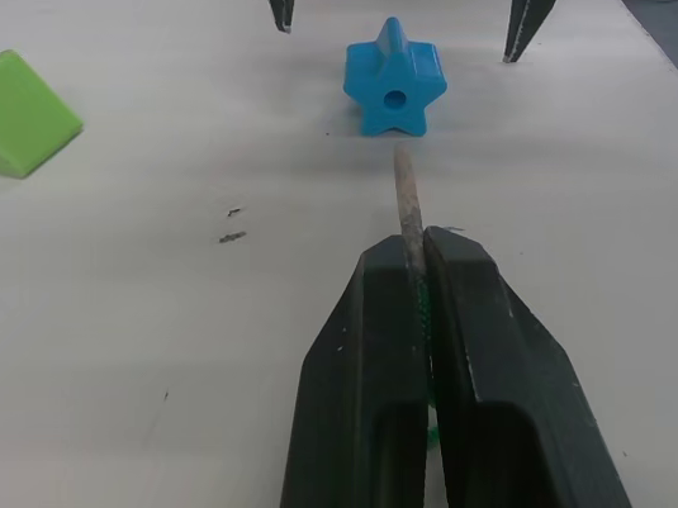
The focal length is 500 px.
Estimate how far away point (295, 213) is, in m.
0.145
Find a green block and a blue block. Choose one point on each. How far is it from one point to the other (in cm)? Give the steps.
Green block: pixel (18, 120), depth ≈ 16.0 cm
Blue block: pixel (394, 77), depth ≈ 15.8 cm
Gap across the image ≈ 12.2 cm
Depth gap = 16.0 − 15.8 = 0.2 cm
Distance = √(gap across the image² + depth gap²) = √(12.2² + 0.2²) = 12.2 cm
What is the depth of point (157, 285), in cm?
12.7
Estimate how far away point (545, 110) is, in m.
0.184
